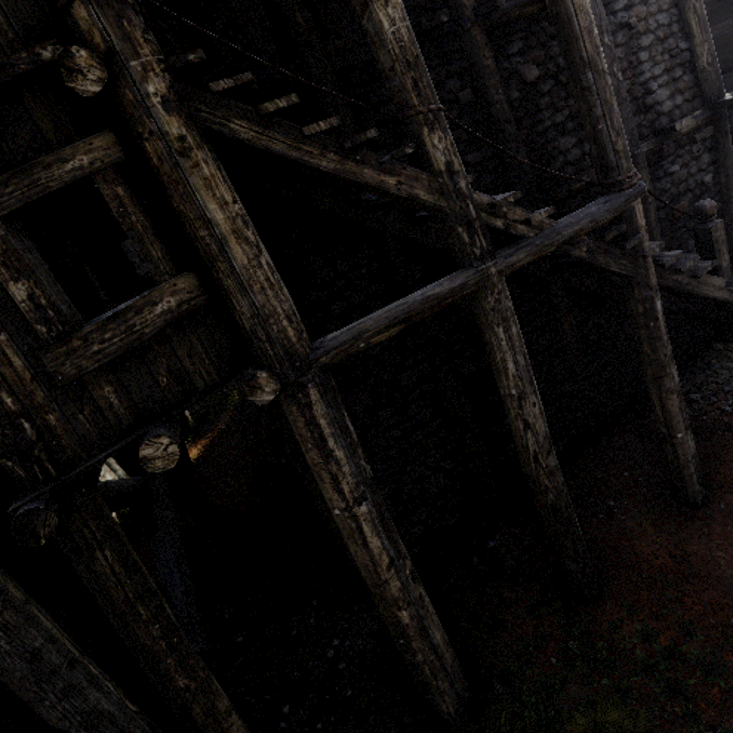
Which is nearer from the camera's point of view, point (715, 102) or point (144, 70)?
point (144, 70)

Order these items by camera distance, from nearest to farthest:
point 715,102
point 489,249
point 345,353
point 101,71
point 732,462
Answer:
point 101,71
point 345,353
point 489,249
point 732,462
point 715,102

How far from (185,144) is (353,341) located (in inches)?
86.5

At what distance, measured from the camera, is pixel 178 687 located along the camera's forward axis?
4.90 meters

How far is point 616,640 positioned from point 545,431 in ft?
9.52

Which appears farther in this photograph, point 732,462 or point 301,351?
point 732,462

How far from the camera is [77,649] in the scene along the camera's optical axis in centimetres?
428

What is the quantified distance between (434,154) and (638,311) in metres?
3.65

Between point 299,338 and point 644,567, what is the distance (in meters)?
6.12

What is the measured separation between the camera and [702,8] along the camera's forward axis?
796cm

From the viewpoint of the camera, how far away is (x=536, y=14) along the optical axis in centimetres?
714

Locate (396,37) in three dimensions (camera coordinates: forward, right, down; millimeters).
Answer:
(4312, 291, -3078)

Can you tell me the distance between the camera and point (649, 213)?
8.39 m

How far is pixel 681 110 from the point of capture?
8.42 metres

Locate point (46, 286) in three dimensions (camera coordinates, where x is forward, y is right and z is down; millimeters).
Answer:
(3960, -2510, -645)

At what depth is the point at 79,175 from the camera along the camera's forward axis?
3884mm

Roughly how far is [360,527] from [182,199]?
11.7ft

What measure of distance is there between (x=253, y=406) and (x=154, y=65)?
1097 centimetres

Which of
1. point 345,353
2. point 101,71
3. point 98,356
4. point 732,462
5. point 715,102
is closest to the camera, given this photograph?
point 101,71

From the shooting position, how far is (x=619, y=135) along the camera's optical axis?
17.6 feet

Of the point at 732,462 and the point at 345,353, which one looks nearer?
the point at 345,353

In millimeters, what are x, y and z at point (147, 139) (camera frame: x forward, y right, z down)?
(3881, -1729, -1818)

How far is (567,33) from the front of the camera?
5.03 metres
